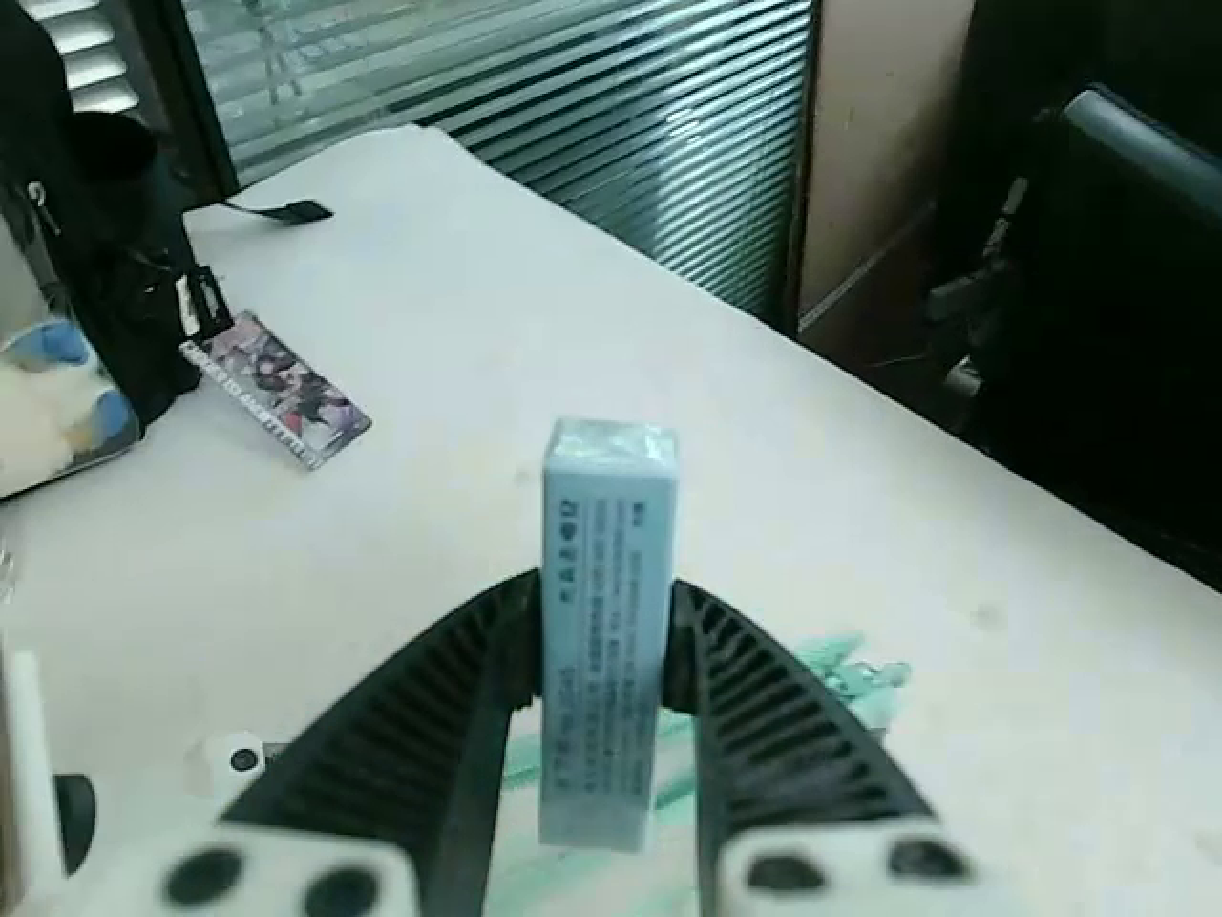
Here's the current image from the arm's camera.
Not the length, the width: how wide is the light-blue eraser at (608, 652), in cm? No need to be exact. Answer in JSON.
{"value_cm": 2}
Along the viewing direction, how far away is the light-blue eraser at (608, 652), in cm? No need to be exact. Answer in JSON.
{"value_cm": 13}
